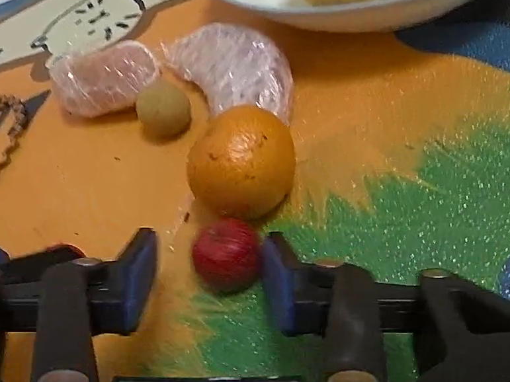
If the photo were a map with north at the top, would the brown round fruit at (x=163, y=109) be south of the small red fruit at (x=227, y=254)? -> no
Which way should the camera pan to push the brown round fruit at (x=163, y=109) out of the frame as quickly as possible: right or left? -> right
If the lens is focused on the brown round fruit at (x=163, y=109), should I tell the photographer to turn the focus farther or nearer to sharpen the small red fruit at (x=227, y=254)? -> nearer
